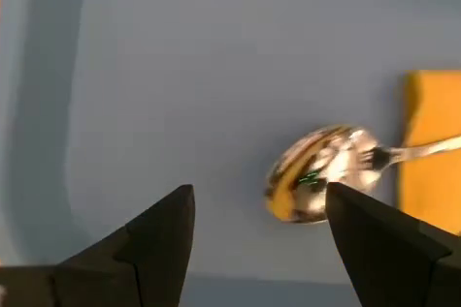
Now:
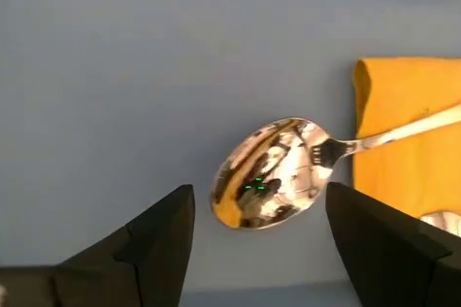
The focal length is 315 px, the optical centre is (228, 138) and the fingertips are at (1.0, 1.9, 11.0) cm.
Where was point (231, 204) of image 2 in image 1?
[283, 198]
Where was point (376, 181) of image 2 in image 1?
[424, 190]
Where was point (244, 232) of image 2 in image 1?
[293, 226]
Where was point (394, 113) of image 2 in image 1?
[446, 125]
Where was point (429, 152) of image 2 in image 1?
out of view
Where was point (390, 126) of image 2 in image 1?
[441, 137]
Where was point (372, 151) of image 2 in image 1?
[421, 160]
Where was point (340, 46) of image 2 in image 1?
[395, 60]
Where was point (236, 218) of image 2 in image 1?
[287, 211]
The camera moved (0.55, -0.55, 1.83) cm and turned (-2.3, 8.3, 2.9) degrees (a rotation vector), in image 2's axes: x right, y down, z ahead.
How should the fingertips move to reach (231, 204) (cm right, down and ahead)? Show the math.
Match in image 1: (283, 198)
Lens distortion: small
With the camera's turn undone = (283, 198) rotated by (2.3, -8.3, -2.9) degrees = (239, 183)
Disparity in y = 183 - 204 = -21 px
Pixels from centre = 183 - 138 = 45 px
Depth = (focal length * move down - pixels from centre * move ahead) / disparity = (315 * (-0.55) - 45 * 1.83) / (-21) = (-173.25 - 82.35) / (-21) = -255.6 / (-21) = 12.2 cm
Right of the camera = (x - centre x) * depth / focal length = (231 - 228) * 12.2 / 315 = 0.1 cm
Down from the camera = (y - centre y) * depth / focal length = (204 - 138) * 12.2 / 315 = 2.6 cm
Offset = (right, down, depth) - fingertips = (0.1, 2.6, 12.2) - (1.0, 1.9, 11.0) = (-0.9, 0.7, 1.2) cm
Between the fingers? maybe
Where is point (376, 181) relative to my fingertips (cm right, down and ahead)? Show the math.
Match in image 1: (424, 190)
Lens distortion: small
With the camera's turn undone = (424, 190) rotated by (2.3, -8.3, -2.9) degrees = (367, 166)
Disparity in y = 166 - 181 = -15 px
Pixels from centre = 166 - 138 = 28 px
Depth = (focal length * move down - pixels from centre * move ahead) / disparity = (315 * (-0.55) - 28 * 1.83) / (-15) = (-173.25 - 51.24) / (-15) = -224.49 / (-15) = 15.0 cm
Right of the camera = (x - centre x) * depth / focal length = (376 - 228) * 15.0 / 315 = 7.0 cm
Down from the camera = (y - centre y) * depth / focal length = (181 - 138) * 15.0 / 315 = 2.0 cm
Offset = (right, down, depth) - fingertips = (7.0, 2.0, 15.0) - (1.0, 1.9, 11.0) = (6.0, 0.1, 4.0) cm
Between the fingers? no
